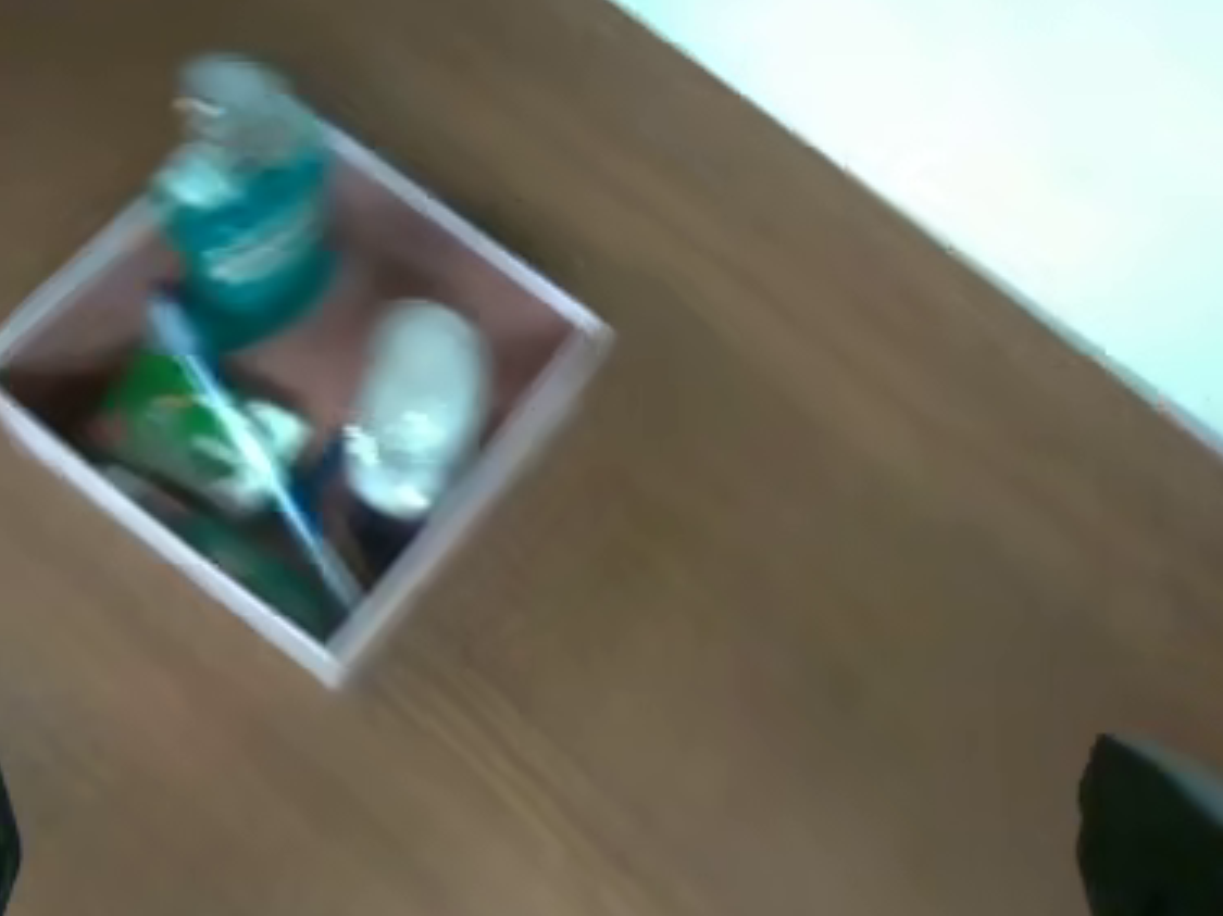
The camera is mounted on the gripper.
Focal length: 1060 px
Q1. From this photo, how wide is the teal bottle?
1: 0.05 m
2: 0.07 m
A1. 2

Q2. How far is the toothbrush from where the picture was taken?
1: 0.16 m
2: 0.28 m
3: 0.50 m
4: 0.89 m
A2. 3

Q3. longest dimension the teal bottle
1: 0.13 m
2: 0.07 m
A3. 1

